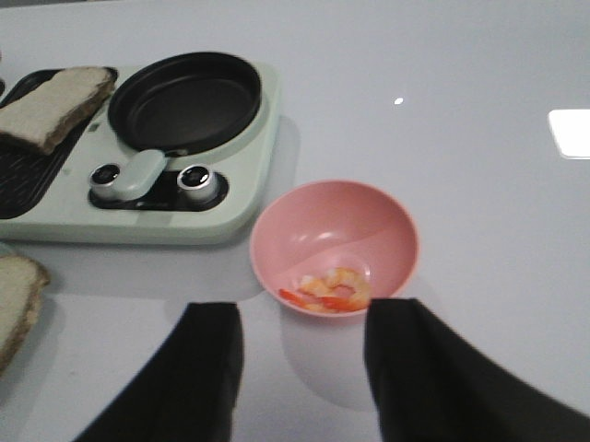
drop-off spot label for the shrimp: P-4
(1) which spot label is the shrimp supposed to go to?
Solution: spot P-4
(2) From where this photo was taken, how far away is the pink bowl at pixel (336,235) in cm? Just the number.
Solution: 40.7
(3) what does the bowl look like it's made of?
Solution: it looks like it's made of smooth plastic.
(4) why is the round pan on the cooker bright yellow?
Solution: the round pan isn't yellow, it's black.
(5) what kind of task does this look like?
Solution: handling food around a toy-like cooking set
(6) I wonder if the surface at (191,315) is further away from the camera than the surface at (52,101).
Solution: no
(7) Distance of the shrimp at pixel (332,291) from the lens in cm? Just the number.
Solution: 36.5
